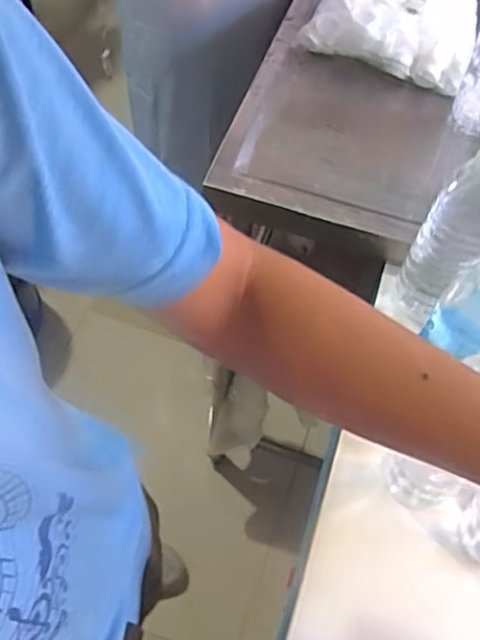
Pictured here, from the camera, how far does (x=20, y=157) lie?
24.4cm

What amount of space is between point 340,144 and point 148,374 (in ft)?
3.113

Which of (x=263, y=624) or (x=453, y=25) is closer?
(x=453, y=25)

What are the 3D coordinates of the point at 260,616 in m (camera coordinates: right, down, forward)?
(0.039, 0.578, 1.334)

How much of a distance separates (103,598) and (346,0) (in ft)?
2.366

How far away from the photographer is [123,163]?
28.2cm

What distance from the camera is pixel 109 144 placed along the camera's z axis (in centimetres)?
27.7

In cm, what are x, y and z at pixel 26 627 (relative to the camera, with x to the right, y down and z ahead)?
(-11.0, 15.9, 34.9)

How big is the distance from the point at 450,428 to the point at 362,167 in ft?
1.531

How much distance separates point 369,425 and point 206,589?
113.3cm

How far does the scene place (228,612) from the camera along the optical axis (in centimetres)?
134.3

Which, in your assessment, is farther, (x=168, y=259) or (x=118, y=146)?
(x=168, y=259)

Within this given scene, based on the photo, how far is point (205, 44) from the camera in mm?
957

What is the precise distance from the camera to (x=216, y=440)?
1.226 meters

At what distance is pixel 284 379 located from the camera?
365 mm

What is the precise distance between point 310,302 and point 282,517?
3.762 ft

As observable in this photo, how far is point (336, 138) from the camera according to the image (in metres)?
0.761

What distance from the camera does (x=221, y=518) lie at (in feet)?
4.703

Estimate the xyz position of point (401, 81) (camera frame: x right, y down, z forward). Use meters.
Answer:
(0.204, -0.301, 0.829)

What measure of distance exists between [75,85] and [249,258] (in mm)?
128

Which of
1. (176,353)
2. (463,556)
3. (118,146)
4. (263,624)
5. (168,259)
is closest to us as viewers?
(118,146)

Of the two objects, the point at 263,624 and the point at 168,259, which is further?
the point at 263,624

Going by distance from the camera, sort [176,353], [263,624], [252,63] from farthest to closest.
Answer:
[176,353] > [263,624] > [252,63]
